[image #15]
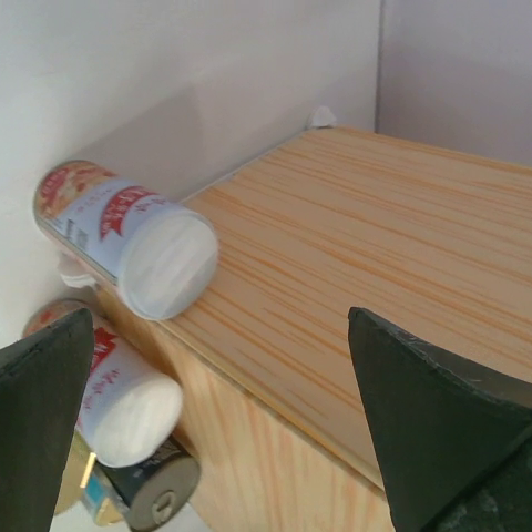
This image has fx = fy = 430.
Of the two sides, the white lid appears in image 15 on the left.
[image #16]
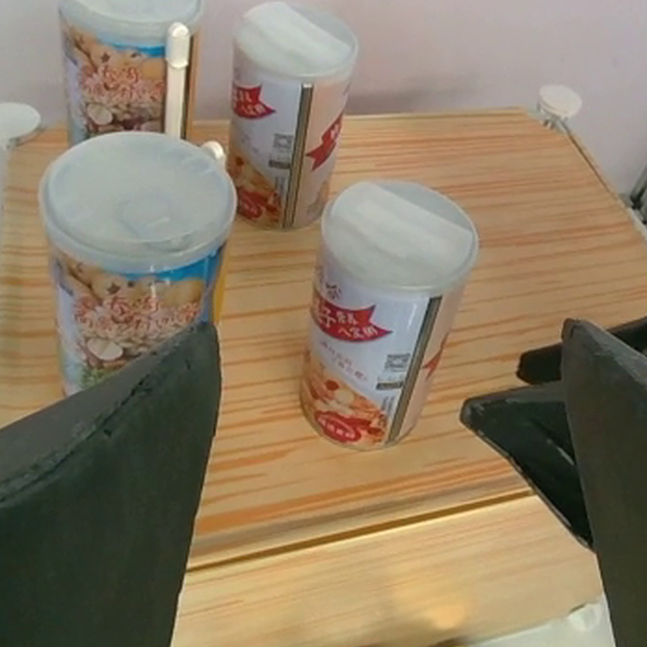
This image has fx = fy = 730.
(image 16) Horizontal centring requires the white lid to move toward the right.
